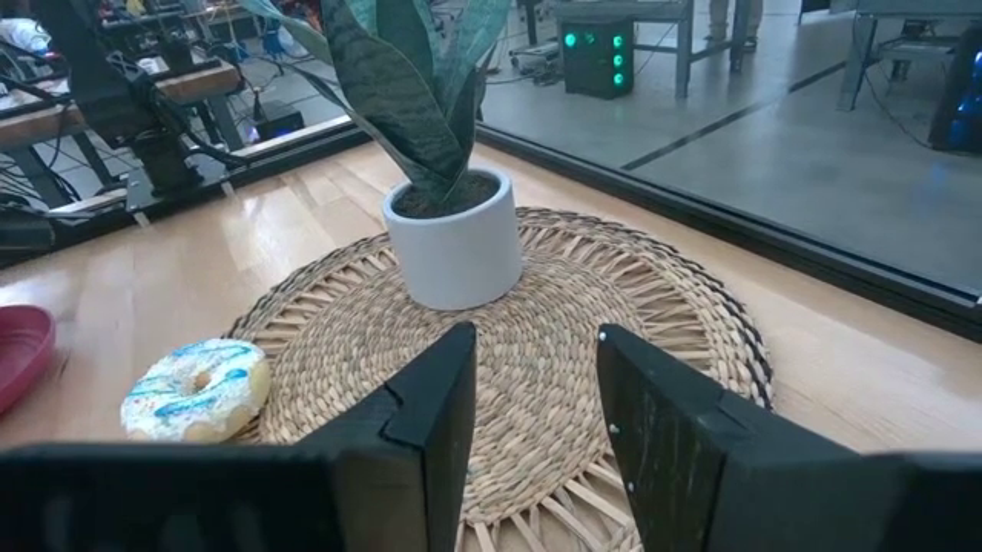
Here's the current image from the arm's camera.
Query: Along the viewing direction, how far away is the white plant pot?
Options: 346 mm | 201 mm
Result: 346 mm
